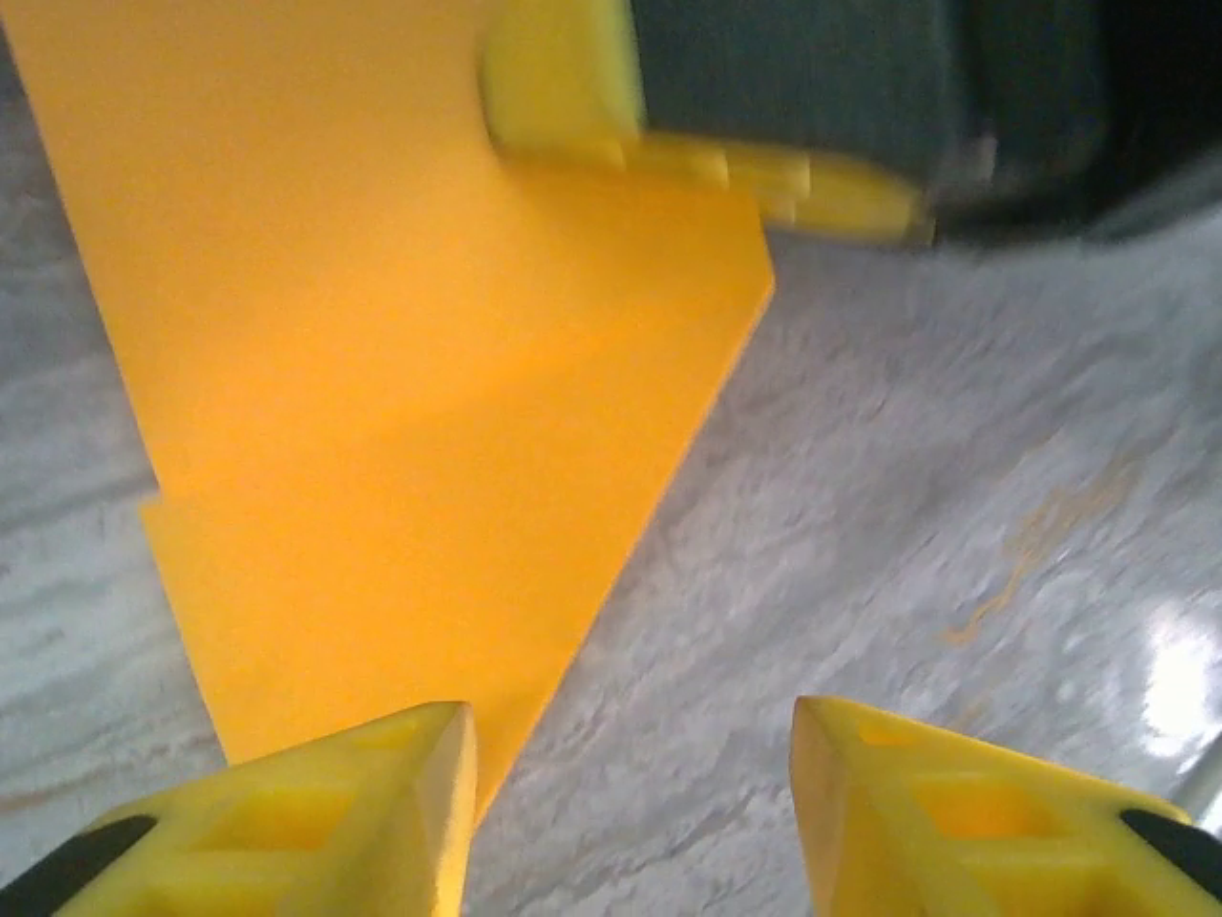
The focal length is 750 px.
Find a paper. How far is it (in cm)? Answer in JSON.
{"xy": [426, 367], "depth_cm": 12.4}
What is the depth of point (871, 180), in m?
0.08
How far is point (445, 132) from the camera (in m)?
0.12
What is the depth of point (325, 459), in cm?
12.4
